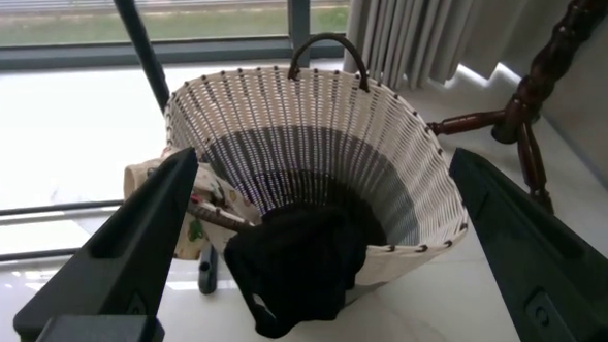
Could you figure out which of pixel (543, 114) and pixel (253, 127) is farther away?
Farther: pixel (543, 114)
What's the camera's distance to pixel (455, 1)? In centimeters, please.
Depth: 102.9 cm.
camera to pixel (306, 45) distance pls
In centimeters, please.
I'd say 58.2 cm.
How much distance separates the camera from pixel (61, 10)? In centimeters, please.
It's 124.3 cm away.
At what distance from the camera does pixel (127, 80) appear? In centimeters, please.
130.6 cm or so.
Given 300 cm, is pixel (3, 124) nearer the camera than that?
yep
